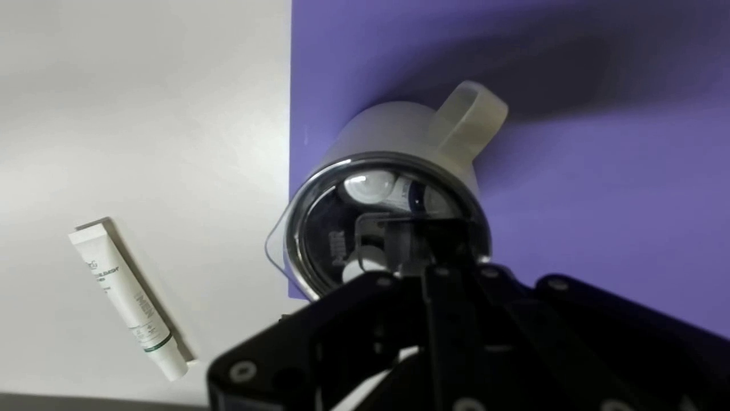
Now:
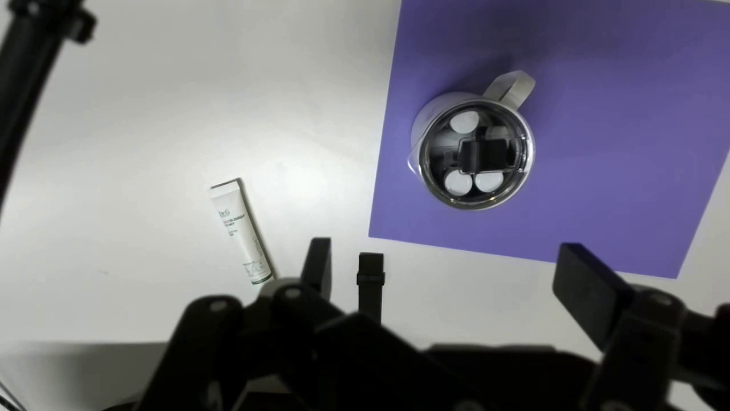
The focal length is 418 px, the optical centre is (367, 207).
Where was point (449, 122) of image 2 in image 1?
[341, 186]
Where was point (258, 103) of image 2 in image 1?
[108, 117]
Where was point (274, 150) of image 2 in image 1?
[144, 182]
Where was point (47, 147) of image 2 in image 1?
out of view
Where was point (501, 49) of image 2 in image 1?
[469, 28]
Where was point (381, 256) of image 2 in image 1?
hidden
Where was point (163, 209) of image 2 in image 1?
[24, 253]
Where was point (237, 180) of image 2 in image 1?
[103, 221]
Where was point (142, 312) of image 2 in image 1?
[34, 364]
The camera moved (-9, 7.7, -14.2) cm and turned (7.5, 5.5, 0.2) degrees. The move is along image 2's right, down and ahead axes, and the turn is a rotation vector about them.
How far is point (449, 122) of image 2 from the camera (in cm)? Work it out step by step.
Same point in image 1: (341, 186)
Lens distortion: small
Corrected for the turn = (341, 186) rotated by (-7.5, -5.5, -0.2) degrees = (300, 241)
Shift in x = 300 - 449 = -149 px
Pixels from centre = 300 - 367 = -67 px
Depth = (focal length * move right - pixels from centre * move ahead) / shift = (418 * (-9) - (-67) * (-14.2)) / (-149) = (-3762 - 951.4) / (-149) = -4713.4 / (-149) = 31.6 cm
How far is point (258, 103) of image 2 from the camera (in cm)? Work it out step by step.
Same point in image 1: (108, 117)
Lens distortion: small
Corrected for the turn = (108, 117) rotated by (-7.5, -5.5, -0.2) degrees = (55, 170)
Shift in x = 55 - 258 = -203 px
Pixels from centre = 55 - 367 = -312 px
Depth = (focal length * move right - pixels from centre * move ahead) / shift = (418 * (-9) - (-312) * (-14.2)) / (-203) = (-3762 - 4430.4) / (-203) = -8192.4 / (-203) = 40.4 cm
